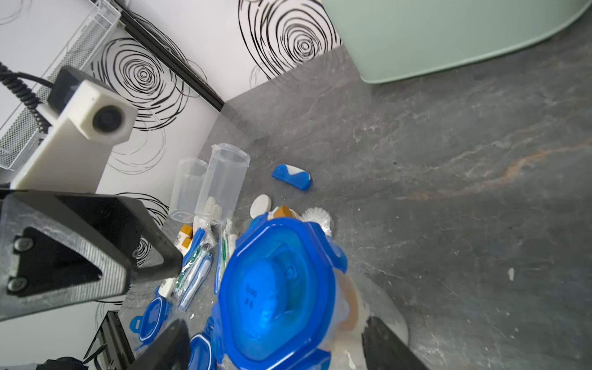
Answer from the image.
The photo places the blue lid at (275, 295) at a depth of 0.135 meters.
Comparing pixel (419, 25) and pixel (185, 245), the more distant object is pixel (185, 245).
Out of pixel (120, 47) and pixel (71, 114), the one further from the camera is pixel (120, 47).
